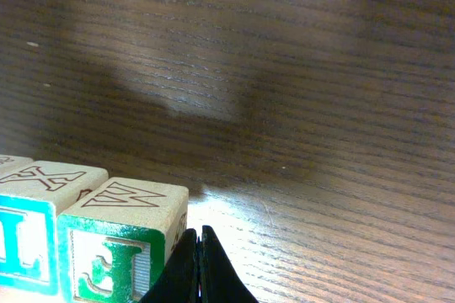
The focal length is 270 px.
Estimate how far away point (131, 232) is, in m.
0.080
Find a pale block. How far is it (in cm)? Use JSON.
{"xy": [13, 204], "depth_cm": 8.5}
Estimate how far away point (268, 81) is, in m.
0.102
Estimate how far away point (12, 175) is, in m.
0.099
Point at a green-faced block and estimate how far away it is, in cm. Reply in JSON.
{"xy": [122, 226], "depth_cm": 8.0}
